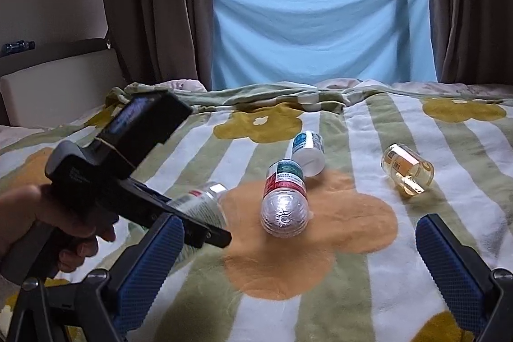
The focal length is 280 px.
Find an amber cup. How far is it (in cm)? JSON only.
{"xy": [408, 170], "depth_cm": 38.8}
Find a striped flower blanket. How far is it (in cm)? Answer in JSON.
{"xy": [501, 213], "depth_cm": 30.1}
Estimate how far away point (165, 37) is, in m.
1.055
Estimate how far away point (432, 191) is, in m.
0.398
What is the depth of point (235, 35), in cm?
125.3
